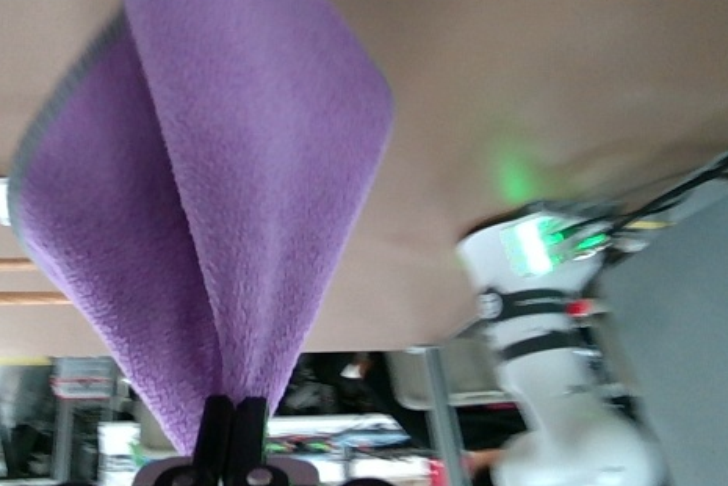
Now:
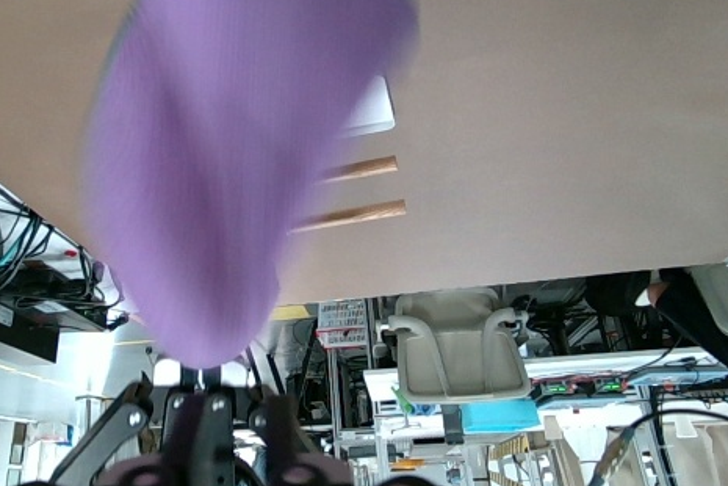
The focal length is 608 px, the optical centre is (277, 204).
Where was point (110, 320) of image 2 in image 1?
out of view
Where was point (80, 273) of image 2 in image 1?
out of view
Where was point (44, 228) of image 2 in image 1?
out of view
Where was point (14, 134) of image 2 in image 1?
out of view
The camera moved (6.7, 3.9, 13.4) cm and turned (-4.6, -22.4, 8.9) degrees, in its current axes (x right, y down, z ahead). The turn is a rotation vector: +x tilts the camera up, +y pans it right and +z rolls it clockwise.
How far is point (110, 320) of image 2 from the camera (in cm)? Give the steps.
In image 1: out of view, so can't triangulate
Depth: about 125.9 cm
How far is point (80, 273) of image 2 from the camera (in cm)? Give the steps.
In image 1: out of view, so can't triangulate
Depth: about 106.8 cm
